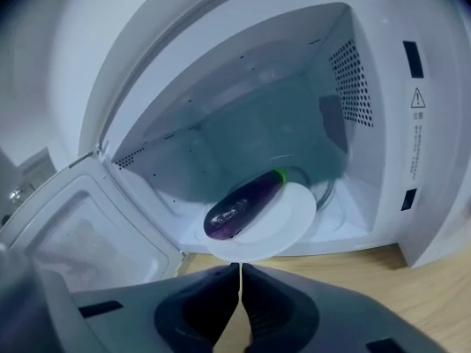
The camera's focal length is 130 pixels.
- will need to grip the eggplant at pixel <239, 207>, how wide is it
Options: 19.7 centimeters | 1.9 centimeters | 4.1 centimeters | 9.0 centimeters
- 4.1 centimeters
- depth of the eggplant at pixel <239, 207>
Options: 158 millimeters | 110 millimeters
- 158 millimeters
